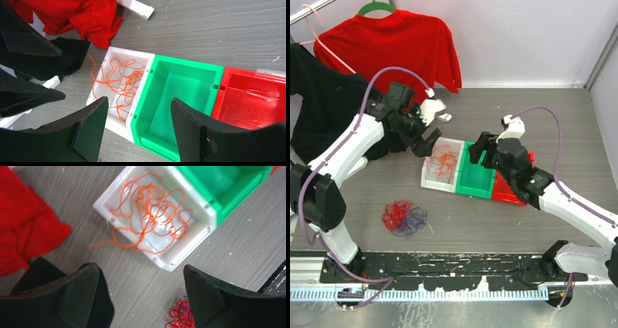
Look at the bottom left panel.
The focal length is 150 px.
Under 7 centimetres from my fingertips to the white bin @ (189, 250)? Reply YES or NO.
NO
